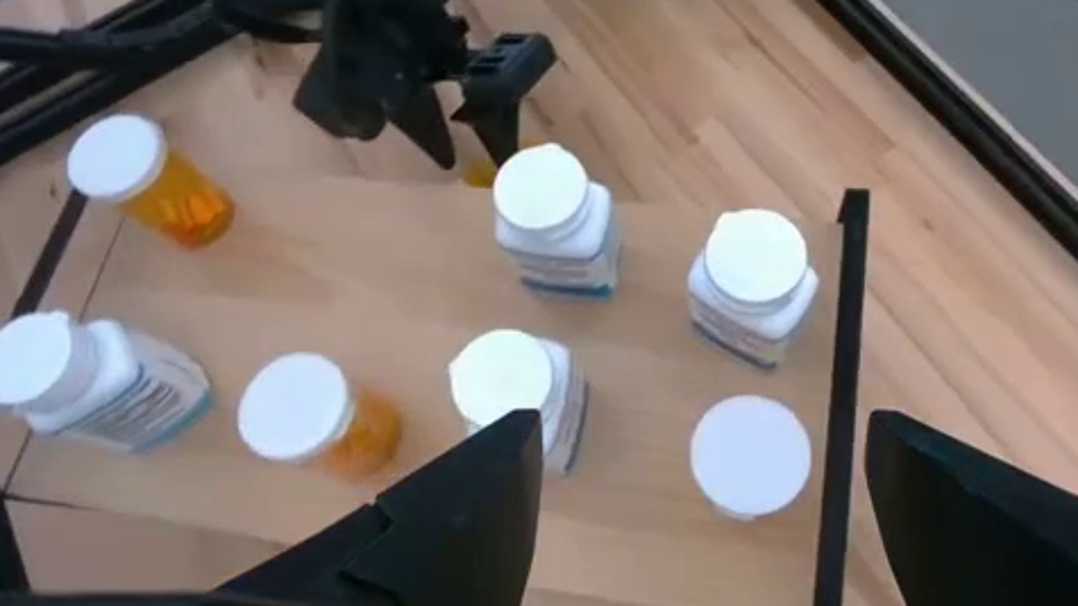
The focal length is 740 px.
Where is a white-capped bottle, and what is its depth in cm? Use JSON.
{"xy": [96, 384], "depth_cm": 31.1}
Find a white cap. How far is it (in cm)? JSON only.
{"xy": [752, 441], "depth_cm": 27.8}
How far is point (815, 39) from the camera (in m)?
0.60
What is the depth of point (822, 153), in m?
0.56
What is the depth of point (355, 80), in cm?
41.2
